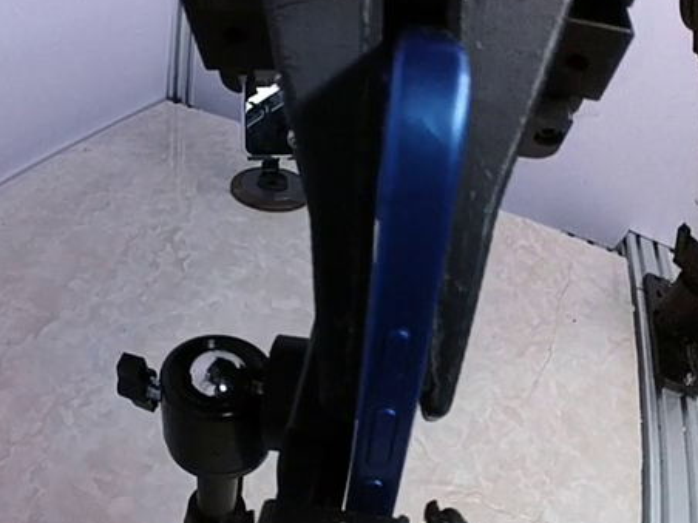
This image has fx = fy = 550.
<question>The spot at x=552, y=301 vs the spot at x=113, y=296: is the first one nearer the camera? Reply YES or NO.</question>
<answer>NO.</answer>
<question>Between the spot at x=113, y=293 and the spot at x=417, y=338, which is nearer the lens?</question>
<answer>spot at x=417, y=338</answer>
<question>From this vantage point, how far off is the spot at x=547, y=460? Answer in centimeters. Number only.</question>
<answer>37.7</answer>
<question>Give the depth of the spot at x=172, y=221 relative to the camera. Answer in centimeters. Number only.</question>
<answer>53.6</answer>
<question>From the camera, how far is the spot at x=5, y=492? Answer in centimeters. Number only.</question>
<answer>27.3</answer>
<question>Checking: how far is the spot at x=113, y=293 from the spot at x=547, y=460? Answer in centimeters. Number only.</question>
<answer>37.8</answer>
